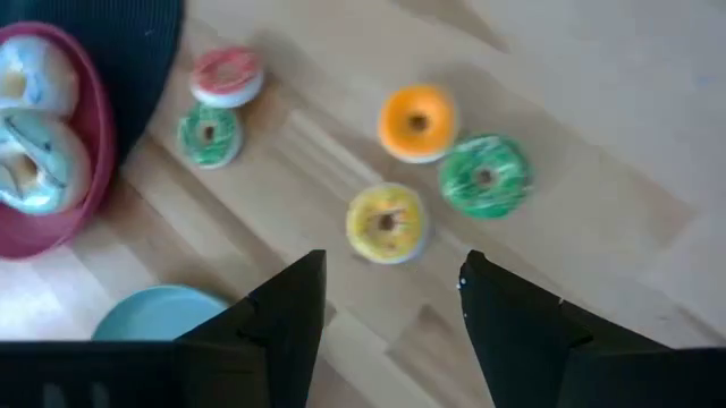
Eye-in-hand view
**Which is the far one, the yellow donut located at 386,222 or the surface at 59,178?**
I think the surface at 59,178.

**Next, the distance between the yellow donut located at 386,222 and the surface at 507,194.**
I'd say 0.070 m.

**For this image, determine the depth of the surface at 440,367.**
0.224 m.

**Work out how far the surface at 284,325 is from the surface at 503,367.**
They're about 0.049 m apart.

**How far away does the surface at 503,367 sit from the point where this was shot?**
Close to 0.080 m.

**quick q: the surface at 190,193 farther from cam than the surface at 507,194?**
Yes.

